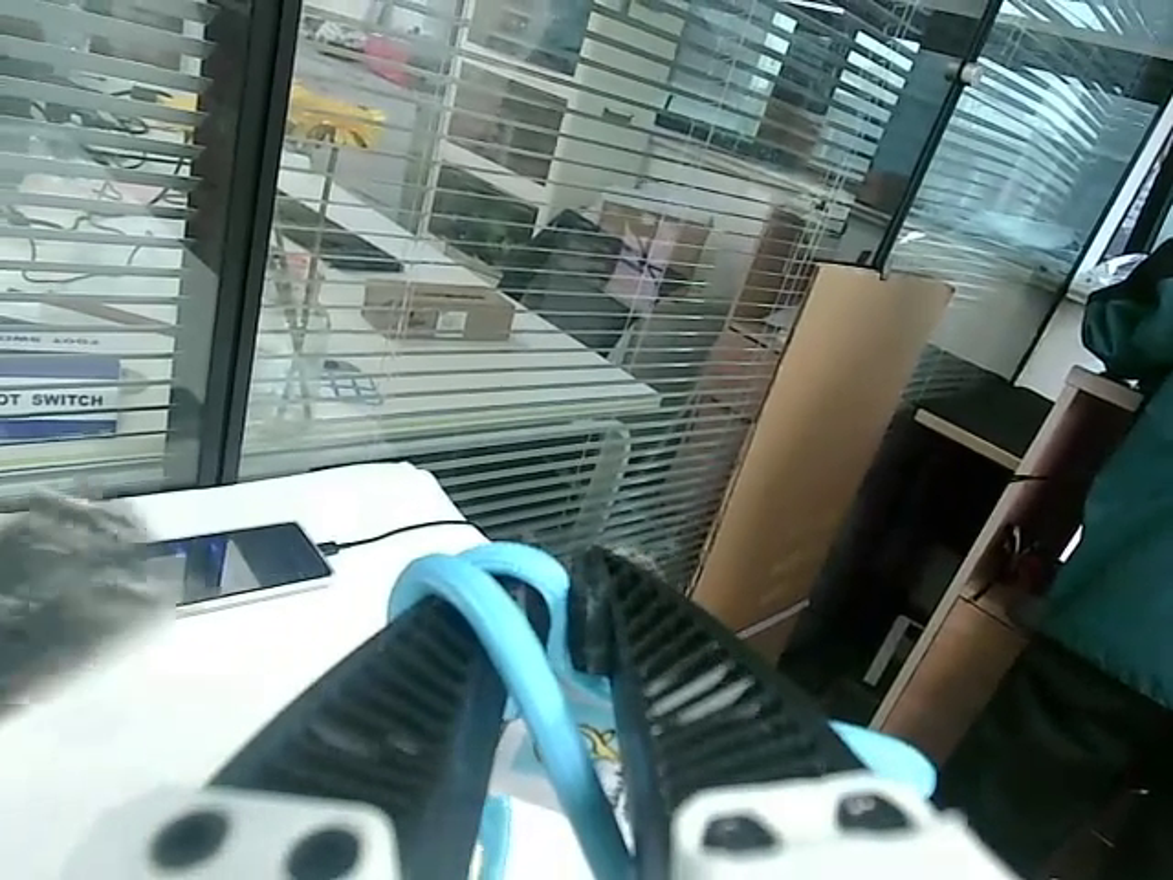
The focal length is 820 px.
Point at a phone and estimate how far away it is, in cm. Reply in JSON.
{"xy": [226, 569], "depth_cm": 61.8}
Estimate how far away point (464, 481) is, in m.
1.02
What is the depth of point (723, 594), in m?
1.48
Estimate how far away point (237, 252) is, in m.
0.66
